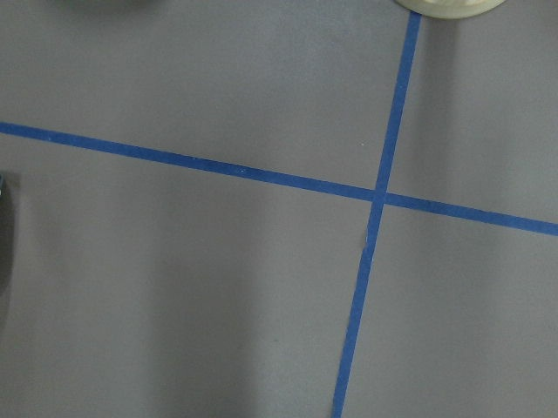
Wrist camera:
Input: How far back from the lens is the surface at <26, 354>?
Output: Roughly 35.2 cm
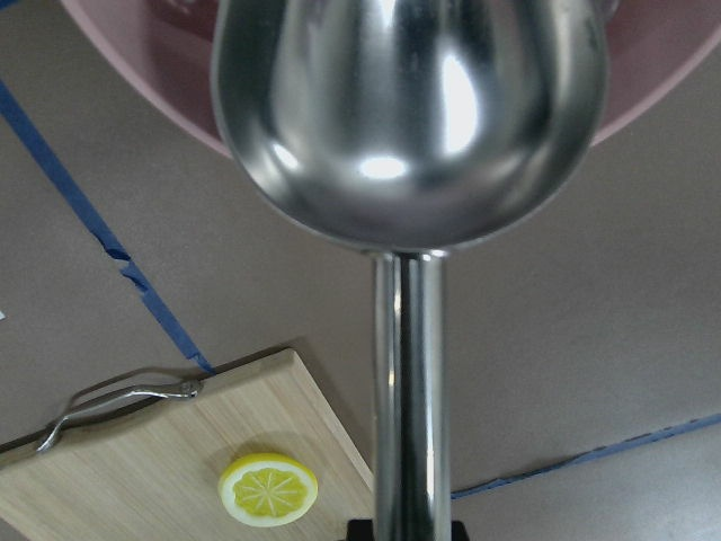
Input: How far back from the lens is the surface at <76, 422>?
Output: Roughly 33.3 cm
